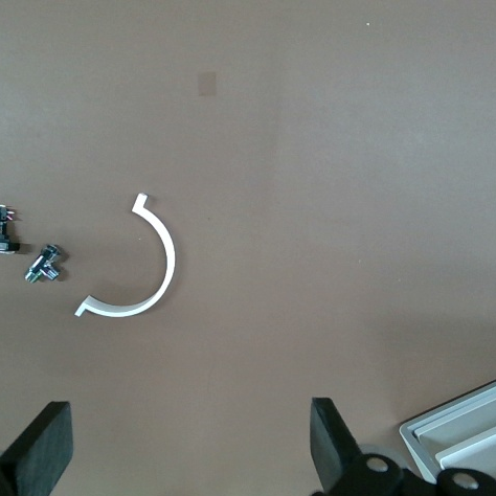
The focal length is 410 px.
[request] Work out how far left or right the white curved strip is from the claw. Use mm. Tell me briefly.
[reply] 171 mm to the left, more or less.
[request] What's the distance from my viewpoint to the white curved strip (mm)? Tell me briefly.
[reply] 576 mm from the camera.
